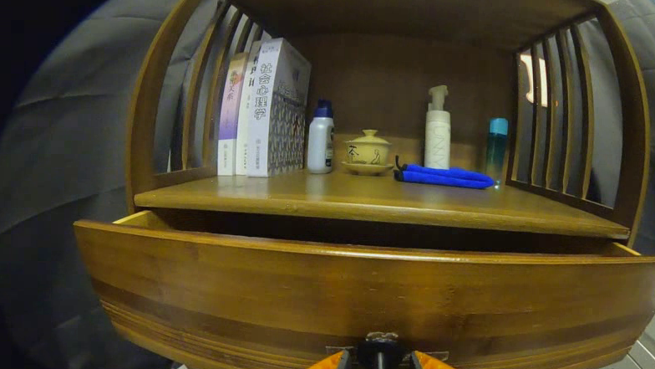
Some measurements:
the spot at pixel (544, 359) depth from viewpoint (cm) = 11.1
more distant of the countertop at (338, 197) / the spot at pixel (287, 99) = spot at pixel (287, 99)
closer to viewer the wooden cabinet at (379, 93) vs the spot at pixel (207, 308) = spot at pixel (207, 308)
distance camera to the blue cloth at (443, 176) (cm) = 37.4
